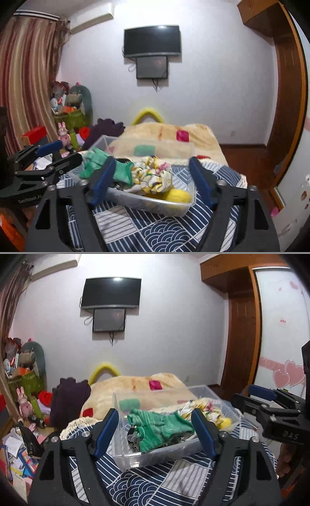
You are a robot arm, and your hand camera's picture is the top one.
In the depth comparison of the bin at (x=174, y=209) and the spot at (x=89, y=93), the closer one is the bin at (x=174, y=209).
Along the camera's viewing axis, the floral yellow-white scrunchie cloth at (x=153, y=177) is 0.18m out.
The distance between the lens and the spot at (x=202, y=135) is 0.77m.
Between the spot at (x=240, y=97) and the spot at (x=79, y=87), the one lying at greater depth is the spot at (x=79, y=87).
